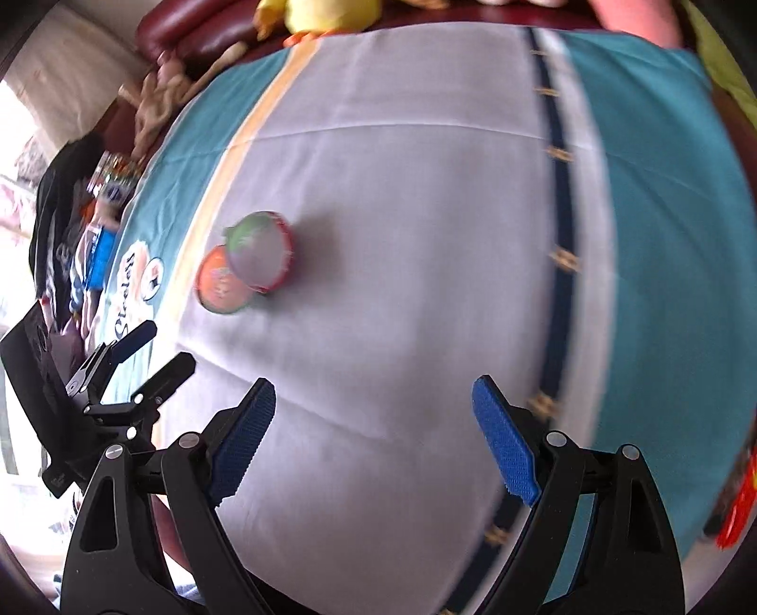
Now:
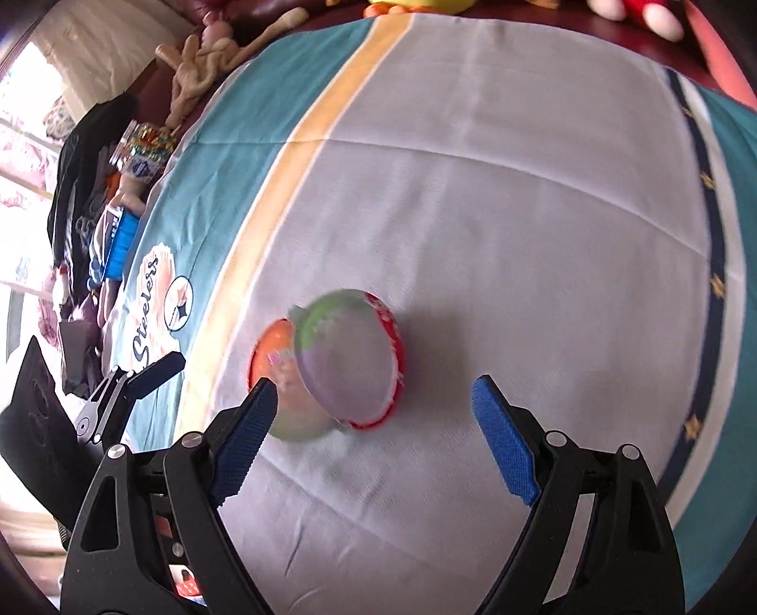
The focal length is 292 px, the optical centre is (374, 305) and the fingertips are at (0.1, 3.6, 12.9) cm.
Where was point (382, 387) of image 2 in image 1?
[278, 261]
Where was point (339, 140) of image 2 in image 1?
[262, 137]
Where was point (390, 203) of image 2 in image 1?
[290, 166]
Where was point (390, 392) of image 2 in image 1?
[283, 262]
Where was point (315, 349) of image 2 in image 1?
[240, 255]
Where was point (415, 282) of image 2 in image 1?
[302, 203]
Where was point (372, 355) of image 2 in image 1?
[271, 244]
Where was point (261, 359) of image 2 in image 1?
[206, 275]
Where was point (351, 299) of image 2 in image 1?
[260, 218]
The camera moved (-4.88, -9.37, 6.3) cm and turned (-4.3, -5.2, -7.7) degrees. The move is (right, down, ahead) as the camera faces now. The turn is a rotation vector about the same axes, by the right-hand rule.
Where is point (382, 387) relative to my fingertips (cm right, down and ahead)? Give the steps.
In image 1: (278, 261)
Lens distortion: small
Without the rotation = (278, 261) rotated by (4.3, 5.2, 7.7) degrees = (313, 229)
Shift in y = 229 - 387 = -158 px
Pixels from centre = 229 - 305 = -76 px
Depth = (focal length · move down - pixels from centre · move ahead) / shift = (292 · (-9.37) - (-76) · 6.3) / (-158) = (-2736.04 - (-478.8)) / (-158) = -2257.24 / (-158) = 14.3 cm
Right of the camera = (x - centre x) · depth / focal length = (382 - 374) · 14.3 / 292 = 0.4 cm
Down from the camera = (y - centre y) · depth / focal length = (387 - 305) · 14.3 / 292 = 4.0 cm
Offset = (right, down, depth) - fingertips = (0.4, 4.0, 14.3) - (0.1, 3.6, 12.9) = (0.3, 0.4, 1.4) cm
Would closing now pinch that exact spot? maybe
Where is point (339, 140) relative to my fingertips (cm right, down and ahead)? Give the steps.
In image 1: (262, 137)
Lens distortion: too large to triangulate
Estimated depth ≈ 21.1 cm
Right of the camera ≈ -2.8 cm
Down from the camera ≈ -13.6 cm
Offset = (right, down, depth) - fingertips = (-2.8, -13.6, 21.1) - (0.1, 3.6, 12.9) = (-2.9, -17.2, 8.2) cm
Would closing now pinch that exact spot? no
